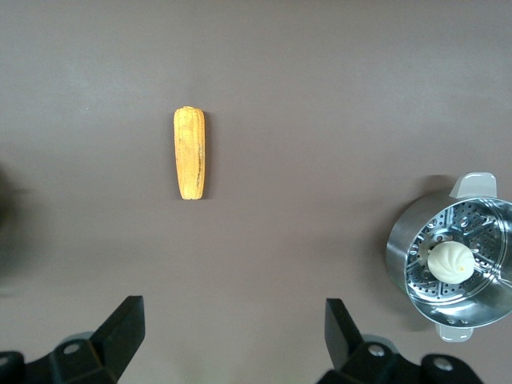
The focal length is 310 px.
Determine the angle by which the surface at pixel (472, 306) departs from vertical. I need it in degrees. 9°
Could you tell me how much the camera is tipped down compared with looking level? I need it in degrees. 79°
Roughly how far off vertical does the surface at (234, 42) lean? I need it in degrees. 90°
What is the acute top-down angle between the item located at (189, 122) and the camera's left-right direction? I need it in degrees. 89°
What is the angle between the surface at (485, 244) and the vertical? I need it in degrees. 82°
